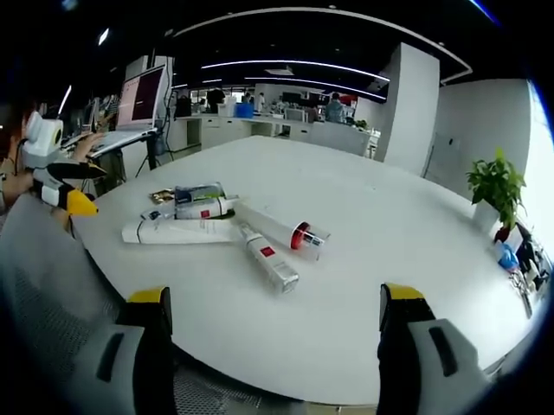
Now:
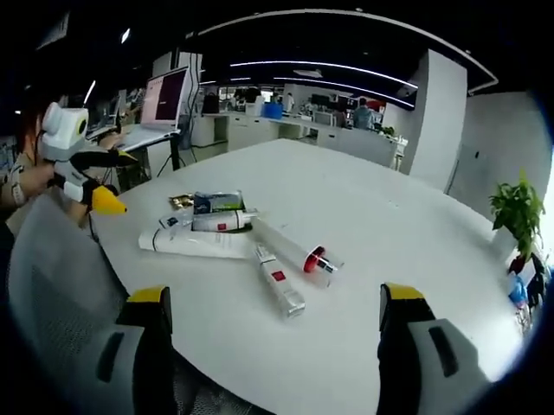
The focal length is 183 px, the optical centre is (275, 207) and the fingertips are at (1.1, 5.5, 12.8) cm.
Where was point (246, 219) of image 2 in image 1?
[228, 204]
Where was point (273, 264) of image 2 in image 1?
[259, 241]
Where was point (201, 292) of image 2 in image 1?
[190, 278]
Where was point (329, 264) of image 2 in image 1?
[315, 237]
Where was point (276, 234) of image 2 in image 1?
[259, 215]
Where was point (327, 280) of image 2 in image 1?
[315, 254]
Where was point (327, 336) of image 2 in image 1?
[324, 307]
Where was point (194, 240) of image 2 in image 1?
[178, 229]
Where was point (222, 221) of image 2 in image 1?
[205, 208]
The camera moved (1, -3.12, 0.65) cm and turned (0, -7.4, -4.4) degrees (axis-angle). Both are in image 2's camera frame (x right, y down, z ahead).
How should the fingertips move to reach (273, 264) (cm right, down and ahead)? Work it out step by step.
In image 1: (259, 241)
Lens distortion: small
With the camera's turn undone = (259, 241) rotated by (0, 7.4, 4.4) degrees = (280, 240)
Shift in y = 240 - 264 = -24 px
Pixels from centre = 240 - 207 = 33 px
Depth = (focal length * move down - pixels from centre * move ahead) / shift = (183 * (-3.12) - 33 * 0.65) / (-24) = (-570.96 - 21.45) / (-24) = -592.41 / (-24) = 24.7 cm
Right of the camera ~ -0.3 cm
Down from the camera ~ 8.0 cm
From the fingertips = (right, down, depth) - fingertips = (-0.3, 8.0, 24.7) - (1.1, 5.5, 12.8) = (-1.4, 2.5, 11.9) cm
Is that point where the fingertips would close? no
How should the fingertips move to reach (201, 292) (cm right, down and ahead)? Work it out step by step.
In image 1: (190, 278)
Lens distortion: too large to triangulate
Depth ~ 21.3 cm
Right of the camera ~ -10.1 cm
Down from the camera ~ 11.6 cm
From the fingertips = (right, down, depth) - fingertips = (-10.1, 11.6, 21.3) - (1.1, 5.5, 12.8) = (-11.2, 6.1, 8.5) cm
Is that point where the fingertips would close? no
